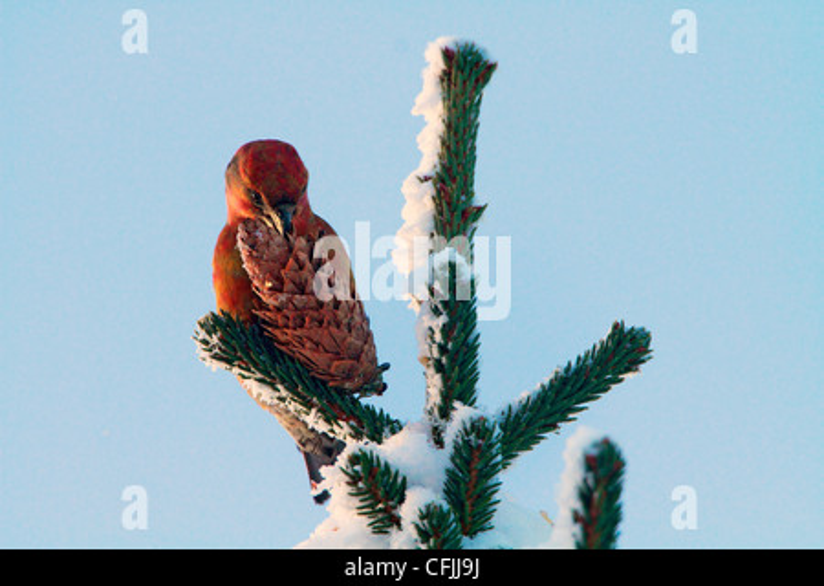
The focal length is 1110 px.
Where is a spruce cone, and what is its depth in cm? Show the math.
Pixel: (310, 308)
Edges: (248, 220), (372, 392)
Size in pixels = √((372 − 248)² + (392 − 220)²) = 212 px
Actual size ≈ 8.2 cm
Distance from the camera = focal length × actual size / size in pixels = 1110 × 8.2 / 212 = 42.9 cm
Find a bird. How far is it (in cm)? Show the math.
Pixel: (293, 286)
Edges: (249, 143), (326, 499)
Size in pixels = √((326 − 249)² + (499 − 143)²) = 364 px
Actual size ≈ 14.3 cm
Distance from the camera = focal length × actual size / size in pixels = 1110 × 14.3 / 364 = 43.6 cm
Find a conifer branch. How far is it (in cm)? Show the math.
Pixel: (455, 235)
Edges: (440, 444), (462, 44)
Size in pixels = √((462 − 440)² + (444 − 44)²) = 401 px
Actual size ≈ 14.7 cm
Distance from the camera = focal length × actual size / size in pixels = 1110 × 14.7 / 401 = 40.7 cm
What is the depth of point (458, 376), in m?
0.398
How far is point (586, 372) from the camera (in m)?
0.409
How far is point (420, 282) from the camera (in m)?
0.406
